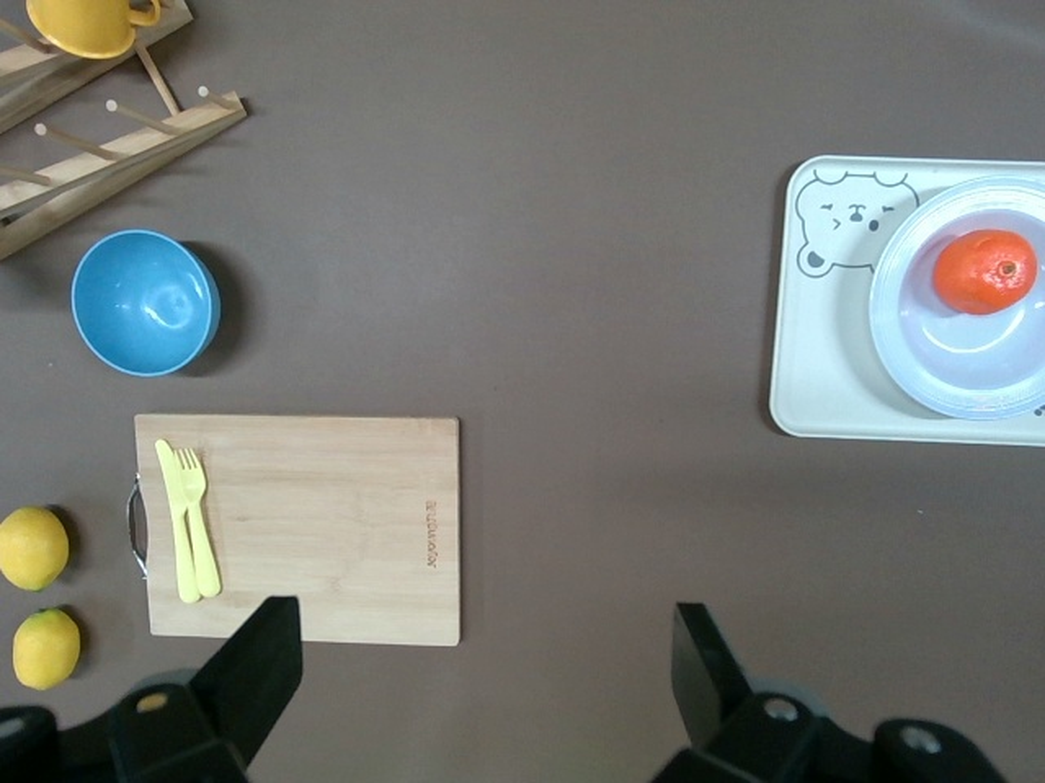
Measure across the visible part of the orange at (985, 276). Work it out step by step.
Physical span: about 7.3 cm
Edges: (985, 230), (985, 314)
Span in pixels = 314 - 230 = 84 px
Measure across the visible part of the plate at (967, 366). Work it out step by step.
Physical span: about 21.8 cm
Edges: (956, 186), (956, 416)
Span in pixels = 416 - 186 = 230 px
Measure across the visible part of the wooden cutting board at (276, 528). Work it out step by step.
Physical span: about 32.5 cm
Edges: (147, 527), (458, 531)
Span in pixels = sqrt((458 - 147)^2 + (531 - 527)^2) = 311 px
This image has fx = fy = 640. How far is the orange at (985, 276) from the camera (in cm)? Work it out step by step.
Distance from the camera = focal length * physical span / span in pixels = 640 * 7.3 / 84 = 55.6 cm
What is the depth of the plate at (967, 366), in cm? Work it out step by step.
Distance from the camera = focal length * physical span / span in pixels = 640 * 21.8 / 230 = 60.7 cm
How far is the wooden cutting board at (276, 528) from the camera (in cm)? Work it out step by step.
Distance from the camera = focal length * physical span / span in pixels = 640 * 32.5 / 311 = 66.9 cm
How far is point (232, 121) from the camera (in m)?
0.606
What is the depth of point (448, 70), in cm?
59.7
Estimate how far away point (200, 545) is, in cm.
64.6
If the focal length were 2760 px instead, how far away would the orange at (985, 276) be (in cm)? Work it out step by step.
Distance from the camera = focal length * physical span / span in pixels = 2760 * 7.3 / 84 = 239.9 cm
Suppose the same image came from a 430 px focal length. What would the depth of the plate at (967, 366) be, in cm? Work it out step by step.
Distance from the camera = focal length * physical span / span in pixels = 430 * 21.8 / 230 = 40.8 cm
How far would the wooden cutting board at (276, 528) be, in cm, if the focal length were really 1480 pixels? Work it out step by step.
Distance from the camera = focal length * physical span / span in pixels = 1480 * 32.5 / 311 = 154.7 cm
